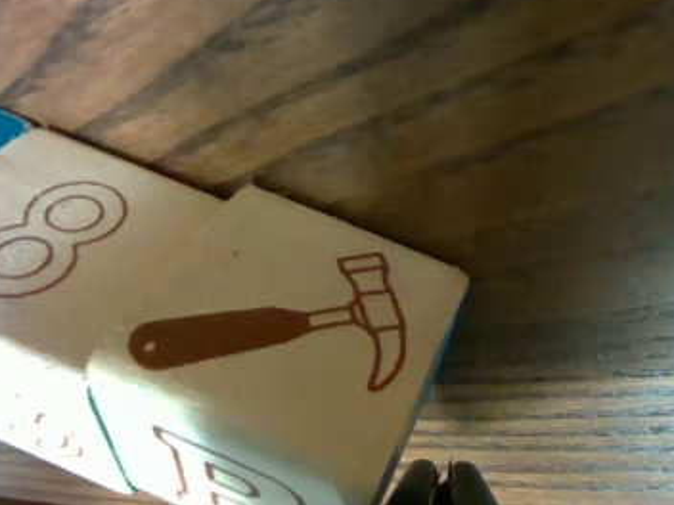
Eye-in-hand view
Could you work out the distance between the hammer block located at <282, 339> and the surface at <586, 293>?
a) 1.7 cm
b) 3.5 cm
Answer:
b)
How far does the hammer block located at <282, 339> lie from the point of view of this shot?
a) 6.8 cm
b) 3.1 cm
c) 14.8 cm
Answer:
a)
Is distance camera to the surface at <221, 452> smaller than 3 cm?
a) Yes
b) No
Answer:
b)
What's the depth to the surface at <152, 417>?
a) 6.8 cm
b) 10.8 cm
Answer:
a)
